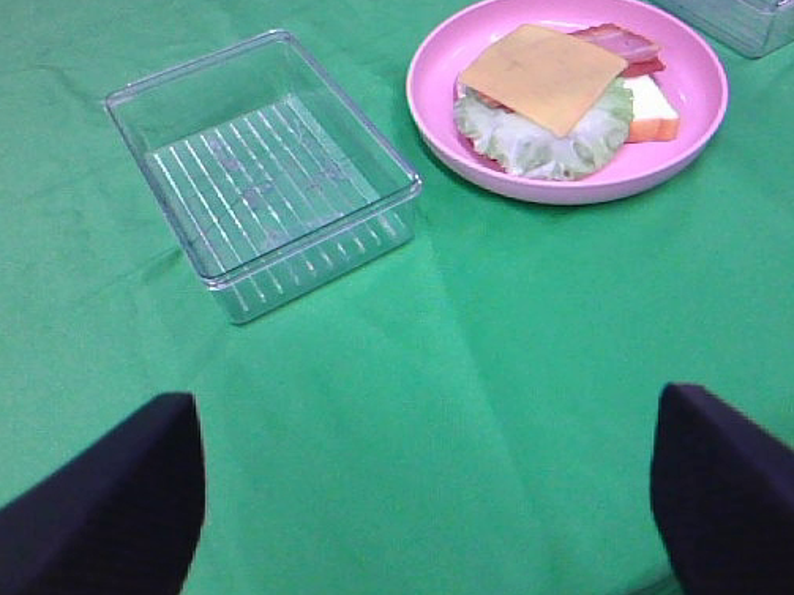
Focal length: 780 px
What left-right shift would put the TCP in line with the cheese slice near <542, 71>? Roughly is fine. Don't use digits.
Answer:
Right: eight centimetres.
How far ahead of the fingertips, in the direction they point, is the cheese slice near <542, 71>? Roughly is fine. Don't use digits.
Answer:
Forty-two centimetres.
